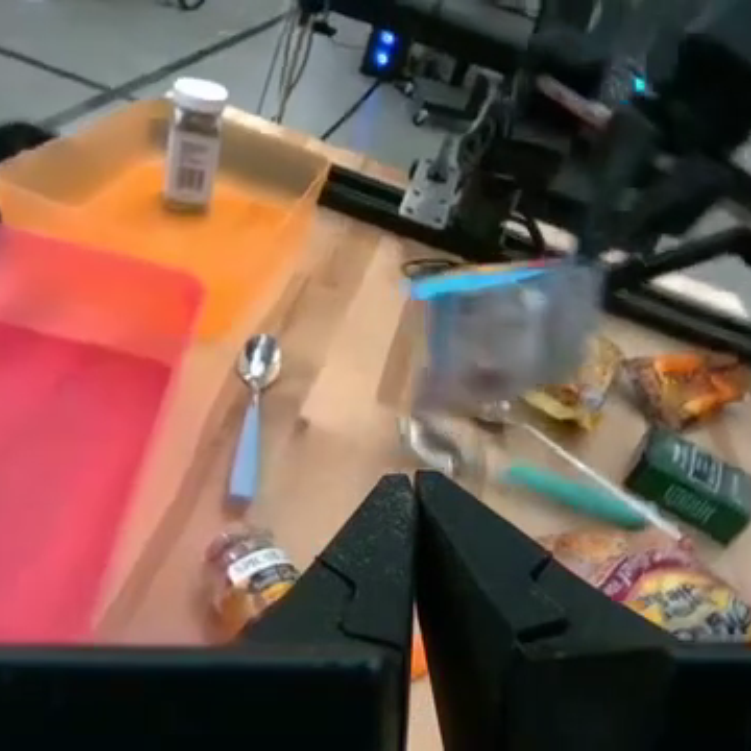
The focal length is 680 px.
Is the light blue handle at 587,499 left or right of the gripper, and by how much? (in millimetres)
right 150 millimeters

For alignment with the dark green box at 681,478, what lateral step should the arm take? (in millimetres)
right 221 millimeters

how much further forward from the jaw tips to the dark green box at 681,478
(in millimetres)
325 millimeters

fingertips to the light blue handle at 587,499, forward component along the approach axis only? (in millimetres)
307 millimeters

